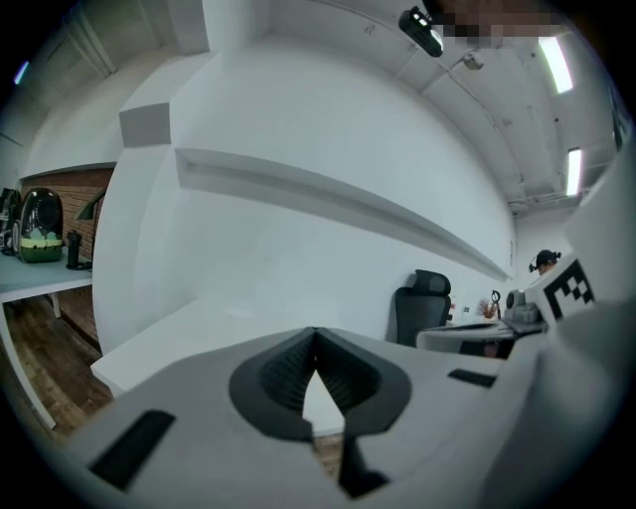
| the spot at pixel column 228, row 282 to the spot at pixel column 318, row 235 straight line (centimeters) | 53.0 |
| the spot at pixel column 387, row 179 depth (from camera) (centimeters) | 74.3 |
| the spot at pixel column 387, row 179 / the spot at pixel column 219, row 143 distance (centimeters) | 86.8 |
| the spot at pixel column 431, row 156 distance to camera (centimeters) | 88.3 |
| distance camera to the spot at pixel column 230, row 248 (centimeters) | 68.1 |
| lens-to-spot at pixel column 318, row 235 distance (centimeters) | 80.1 |
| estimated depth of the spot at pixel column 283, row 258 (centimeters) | 75.3 |
